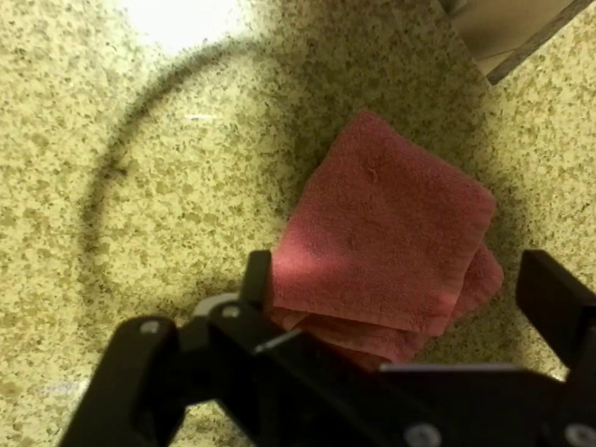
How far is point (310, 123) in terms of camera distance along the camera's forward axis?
11.90 inches

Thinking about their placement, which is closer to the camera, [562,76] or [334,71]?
[334,71]

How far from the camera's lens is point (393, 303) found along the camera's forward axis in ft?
0.974

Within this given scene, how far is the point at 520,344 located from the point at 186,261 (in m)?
0.272

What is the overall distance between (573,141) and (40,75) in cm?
36.4

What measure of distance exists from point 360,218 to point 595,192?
0.204 metres

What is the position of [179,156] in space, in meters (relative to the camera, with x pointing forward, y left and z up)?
(0.292, 0.075, 0.042)

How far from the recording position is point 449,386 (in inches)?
3.57

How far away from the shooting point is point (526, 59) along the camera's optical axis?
320 mm

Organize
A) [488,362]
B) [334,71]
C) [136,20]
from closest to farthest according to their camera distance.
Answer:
[136,20] → [334,71] → [488,362]

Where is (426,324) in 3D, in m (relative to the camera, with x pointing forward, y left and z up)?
(0.301, -0.086, -0.068)

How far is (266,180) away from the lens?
0.304 m

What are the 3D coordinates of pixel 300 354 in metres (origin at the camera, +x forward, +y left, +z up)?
(0.091, 0.000, -0.026)

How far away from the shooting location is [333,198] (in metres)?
0.283

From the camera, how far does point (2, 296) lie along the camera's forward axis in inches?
11.31

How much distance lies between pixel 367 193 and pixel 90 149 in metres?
0.172

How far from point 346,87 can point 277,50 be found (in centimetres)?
5.1

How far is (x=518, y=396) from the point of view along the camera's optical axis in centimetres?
8.7

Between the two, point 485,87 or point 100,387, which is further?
point 485,87

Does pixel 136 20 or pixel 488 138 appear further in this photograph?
pixel 488 138

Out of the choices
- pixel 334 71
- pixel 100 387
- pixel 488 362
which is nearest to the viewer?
pixel 100 387

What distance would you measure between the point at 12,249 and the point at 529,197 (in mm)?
356

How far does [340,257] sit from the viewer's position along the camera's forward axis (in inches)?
11.38
